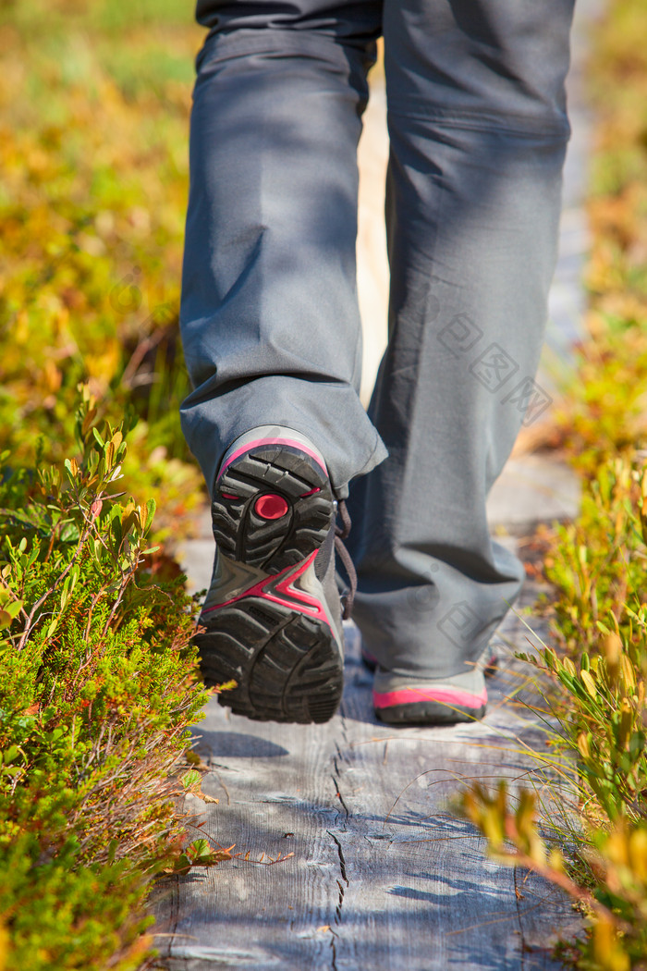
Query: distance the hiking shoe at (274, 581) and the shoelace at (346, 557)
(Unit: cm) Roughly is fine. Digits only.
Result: 14
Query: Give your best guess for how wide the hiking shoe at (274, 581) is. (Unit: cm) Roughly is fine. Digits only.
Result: 10
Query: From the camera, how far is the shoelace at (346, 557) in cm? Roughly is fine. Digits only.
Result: 115
